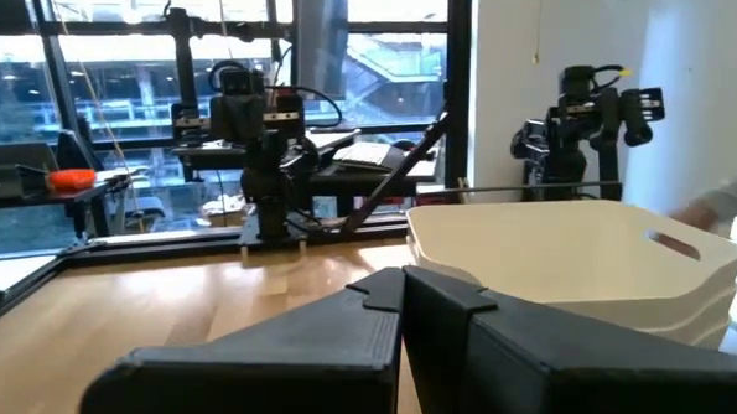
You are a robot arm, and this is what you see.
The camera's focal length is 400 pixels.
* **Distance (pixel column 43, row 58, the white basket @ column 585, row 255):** 122in.
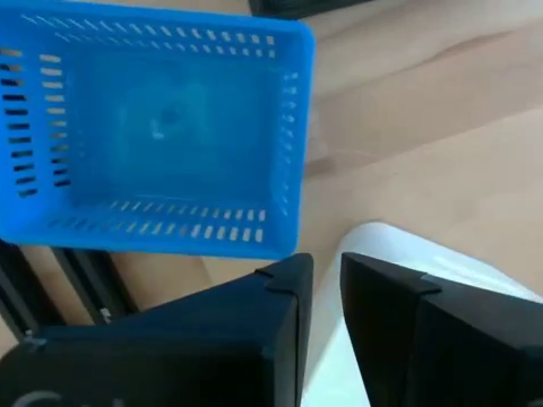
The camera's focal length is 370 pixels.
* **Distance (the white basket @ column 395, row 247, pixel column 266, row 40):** 6in.
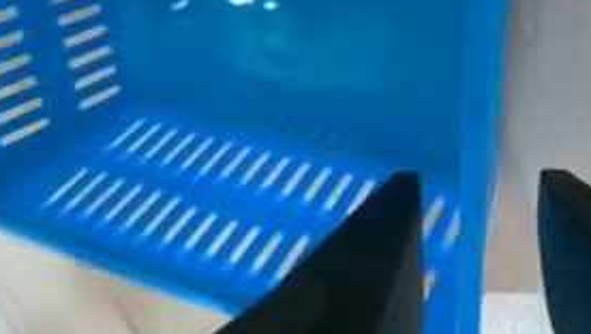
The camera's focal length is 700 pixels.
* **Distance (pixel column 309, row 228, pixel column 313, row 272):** 5in.
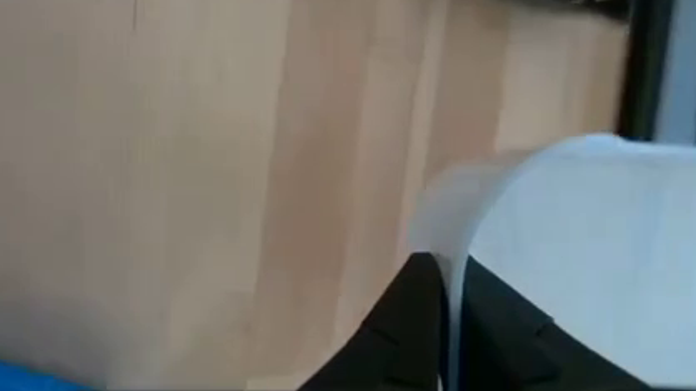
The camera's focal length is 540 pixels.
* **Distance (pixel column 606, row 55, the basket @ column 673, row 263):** 11in.
